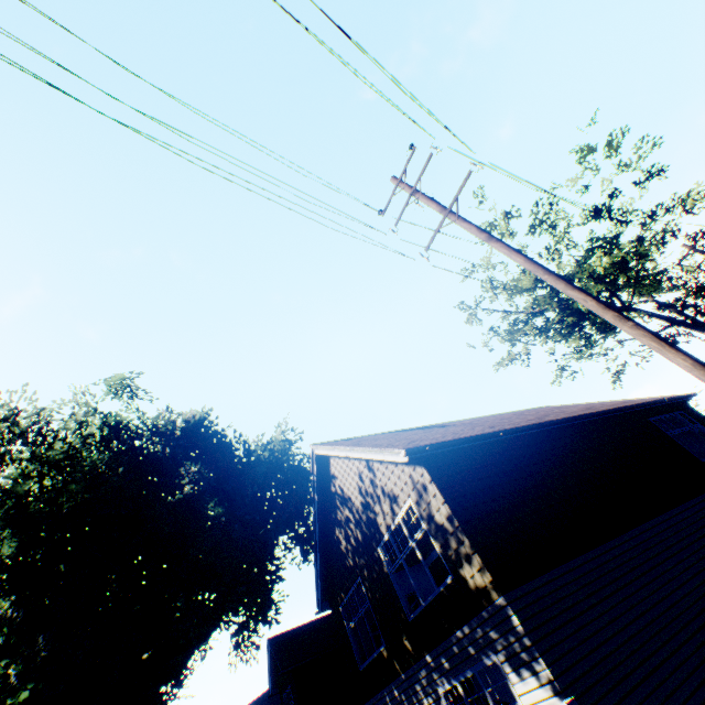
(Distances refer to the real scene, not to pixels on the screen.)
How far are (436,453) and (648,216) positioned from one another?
840 inches

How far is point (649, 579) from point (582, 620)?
2.57m

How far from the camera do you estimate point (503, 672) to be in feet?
22.8

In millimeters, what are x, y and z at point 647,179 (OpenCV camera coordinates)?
(17202, -10128, 20578)

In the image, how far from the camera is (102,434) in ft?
93.5

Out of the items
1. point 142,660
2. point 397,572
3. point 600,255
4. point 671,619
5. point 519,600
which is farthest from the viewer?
point 142,660

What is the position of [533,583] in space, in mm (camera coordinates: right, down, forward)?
(3765, 4795, 7324)

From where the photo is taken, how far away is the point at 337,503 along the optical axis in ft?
45.5

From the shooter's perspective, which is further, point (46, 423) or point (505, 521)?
point (46, 423)

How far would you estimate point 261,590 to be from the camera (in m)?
31.1

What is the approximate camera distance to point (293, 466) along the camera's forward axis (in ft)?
102

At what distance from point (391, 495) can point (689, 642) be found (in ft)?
22.2

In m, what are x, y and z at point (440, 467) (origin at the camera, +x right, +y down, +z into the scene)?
(2.27, 2.98, 9.14)

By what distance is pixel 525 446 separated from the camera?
10.7 metres

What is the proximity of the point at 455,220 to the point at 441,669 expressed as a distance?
1092 centimetres

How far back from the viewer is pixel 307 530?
29.5 meters

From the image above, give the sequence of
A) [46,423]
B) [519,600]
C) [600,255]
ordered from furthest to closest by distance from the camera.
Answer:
[46,423], [600,255], [519,600]

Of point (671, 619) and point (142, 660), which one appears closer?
point (671, 619)

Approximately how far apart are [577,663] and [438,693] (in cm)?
422

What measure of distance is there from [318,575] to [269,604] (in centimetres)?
2067

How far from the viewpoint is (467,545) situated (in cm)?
774

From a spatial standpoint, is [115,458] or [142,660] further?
[115,458]

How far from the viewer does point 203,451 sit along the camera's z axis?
2942 cm
